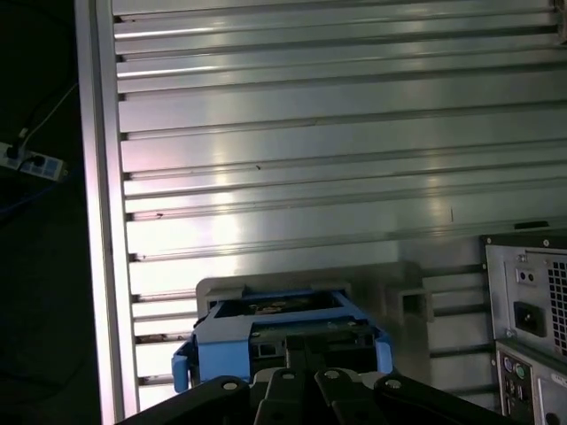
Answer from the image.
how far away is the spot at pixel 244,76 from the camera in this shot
350 mm
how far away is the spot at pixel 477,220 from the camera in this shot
349 mm
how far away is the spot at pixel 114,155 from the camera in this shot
343 mm
